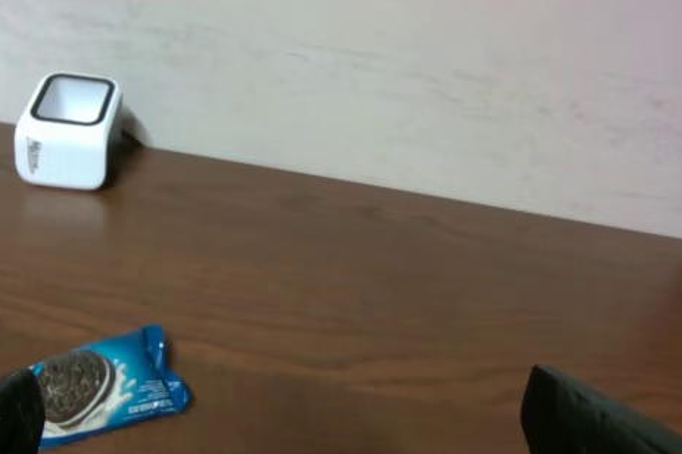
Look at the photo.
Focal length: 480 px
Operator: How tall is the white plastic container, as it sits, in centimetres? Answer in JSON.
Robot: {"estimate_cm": 8.5}
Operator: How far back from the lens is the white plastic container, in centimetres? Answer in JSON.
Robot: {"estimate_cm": 45.9}
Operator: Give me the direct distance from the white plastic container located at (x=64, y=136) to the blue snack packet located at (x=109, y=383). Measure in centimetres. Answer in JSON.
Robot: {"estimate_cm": 29.2}
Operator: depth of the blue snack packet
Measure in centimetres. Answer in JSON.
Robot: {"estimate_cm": 25.6}
